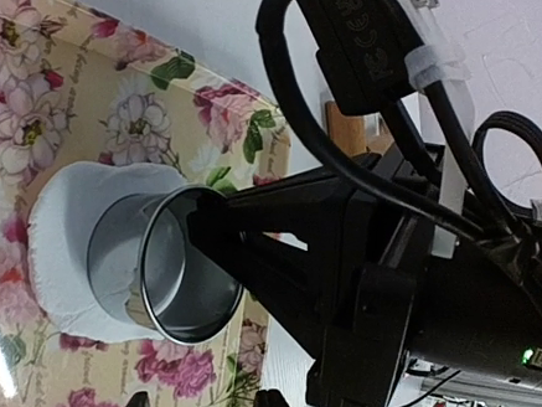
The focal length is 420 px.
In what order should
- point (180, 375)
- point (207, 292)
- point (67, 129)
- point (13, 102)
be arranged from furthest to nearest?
1. point (180, 375)
2. point (207, 292)
3. point (67, 129)
4. point (13, 102)

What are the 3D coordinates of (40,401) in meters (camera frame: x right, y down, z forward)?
(-0.089, 0.080, 0.137)

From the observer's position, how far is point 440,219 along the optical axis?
0.333 ft

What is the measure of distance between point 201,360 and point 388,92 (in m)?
0.17

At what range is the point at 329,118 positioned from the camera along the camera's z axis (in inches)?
13.29

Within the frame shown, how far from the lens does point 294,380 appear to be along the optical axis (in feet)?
1.06

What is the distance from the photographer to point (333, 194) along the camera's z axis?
0.13 meters

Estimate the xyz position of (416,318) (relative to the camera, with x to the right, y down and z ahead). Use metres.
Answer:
(0.044, 0.034, 0.120)

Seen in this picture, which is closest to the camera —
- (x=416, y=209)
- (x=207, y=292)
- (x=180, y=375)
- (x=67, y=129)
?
(x=416, y=209)

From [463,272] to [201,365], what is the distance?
0.16 m

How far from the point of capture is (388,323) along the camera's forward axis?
0.10 metres

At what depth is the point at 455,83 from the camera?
0.10 meters

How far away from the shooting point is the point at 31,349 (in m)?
0.14

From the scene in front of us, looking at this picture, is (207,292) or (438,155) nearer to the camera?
(438,155)

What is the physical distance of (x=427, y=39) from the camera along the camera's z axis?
95 millimetres

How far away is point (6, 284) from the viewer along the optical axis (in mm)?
127

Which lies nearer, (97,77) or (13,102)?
(13,102)

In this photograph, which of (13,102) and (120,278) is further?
(120,278)

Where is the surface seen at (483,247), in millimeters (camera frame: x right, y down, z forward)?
(56, 12, 101)

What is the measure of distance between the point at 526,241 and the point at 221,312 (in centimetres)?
12.3

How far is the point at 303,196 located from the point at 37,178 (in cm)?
9.6

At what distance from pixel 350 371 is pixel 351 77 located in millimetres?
82

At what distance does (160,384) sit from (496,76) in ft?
2.07
